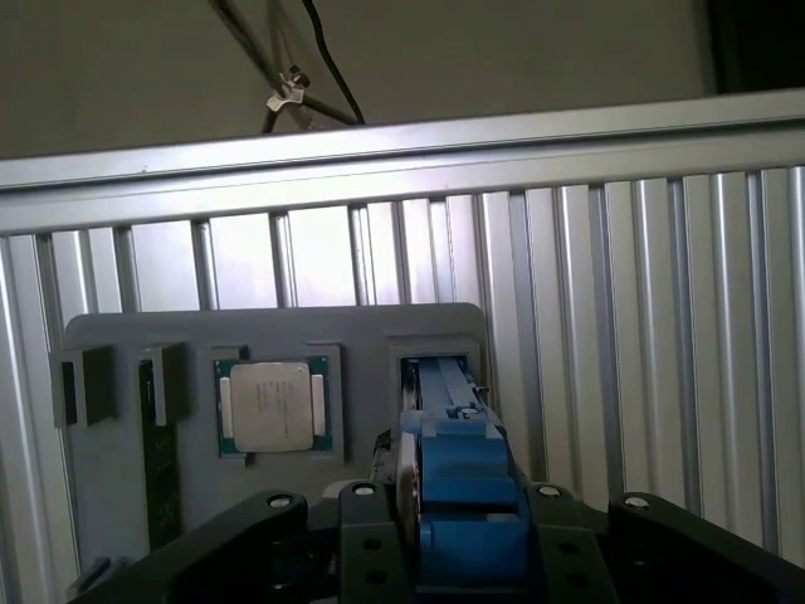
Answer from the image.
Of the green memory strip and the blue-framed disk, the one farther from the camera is the green memory strip.
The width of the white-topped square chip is 0.04 m.
